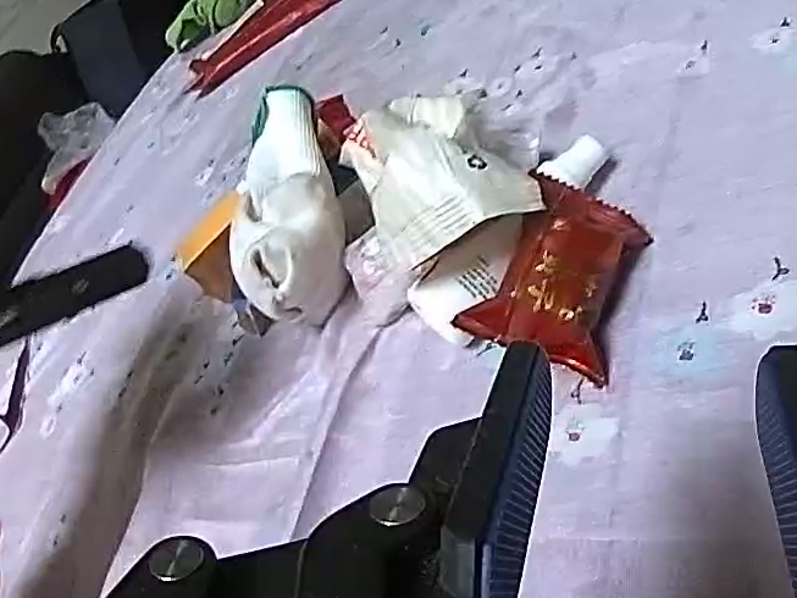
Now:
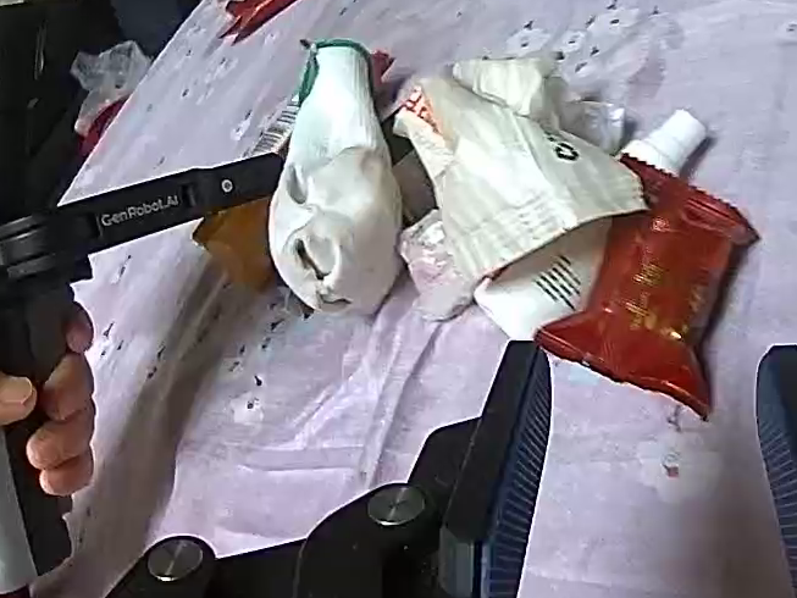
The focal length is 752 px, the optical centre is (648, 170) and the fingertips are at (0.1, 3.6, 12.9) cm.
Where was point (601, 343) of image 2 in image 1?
[508, 324]
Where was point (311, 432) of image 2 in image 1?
[267, 429]
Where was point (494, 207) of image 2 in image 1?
[417, 210]
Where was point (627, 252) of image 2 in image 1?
[531, 248]
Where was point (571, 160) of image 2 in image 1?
[481, 169]
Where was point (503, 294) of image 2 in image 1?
[430, 291]
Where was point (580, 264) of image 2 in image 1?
[494, 264]
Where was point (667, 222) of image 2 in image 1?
[565, 223]
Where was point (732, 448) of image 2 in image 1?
[625, 414]
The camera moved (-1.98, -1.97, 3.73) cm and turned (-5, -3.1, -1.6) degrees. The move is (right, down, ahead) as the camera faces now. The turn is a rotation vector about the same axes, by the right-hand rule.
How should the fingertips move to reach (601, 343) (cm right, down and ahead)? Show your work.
Same point in image 1: (508, 324)
Lens distortion: small
Corrected for the turn = (508, 324) rotated by (5, 3.1, 1.6) degrees = (548, 252)
Parallax in y = 252 - 343 = -91 px
Pixels from centre = 252 - 170 = 82 px
Depth = (focal length × move down - pixels from centre × move ahead) / parallax = (752 × (-1.97) - 82 × 3.73) / (-91) = (-1481.44 - 305.86) / (-91) = -1787.3 / (-91) = 19.6 cm
Right of the camera = (x - centre x) × depth / focal length = (601 - 648) × 19.6 / 752 = -1.2 cm
Down from the camera = (y - centre y) × depth / focal length = (343 - 170) × 19.6 / 752 = 4.5 cm
Offset = (right, down, depth) - fingertips = (-1.2, 4.5, 19.6) - (0.1, 3.6, 12.9) = (-1.3, 0.9, 6.7) cm
Is that point where the fingertips would close? no
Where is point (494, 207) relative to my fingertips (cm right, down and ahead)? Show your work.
Same point in image 1: (417, 210)
Lens distortion: small
Corrected for the turn = (417, 210) rotated by (5, 3.1, 1.6) degrees = (461, 138)
Parallax in y = 138 - 207 = -69 px
Pixels from centre = 138 - 170 = -32 px
Depth = (focal length × move down - pixels from centre × move ahead) / parallax = (752 × (-1.97) - (-32) × 3.73) / (-69) = (-1481.44 - (-119.36)) / (-69) = -1362.08 / (-69) = 19.7 cm
Right of the camera = (x - centre x) × depth / focal length = (494 - 648) × 19.7 / 752 = -4.0 cm
Down from the camera = (y - centre y) × depth / focal length = (207 - 170) × 19.7 / 752 = 1.0 cm
Offset = (right, down, depth) - fingertips = (-4.0, 1.0, 19.7) - (0.1, 3.6, 12.9) = (-4.1, -2.6, 6.8) cm
Is that point where the fingertips would close? no
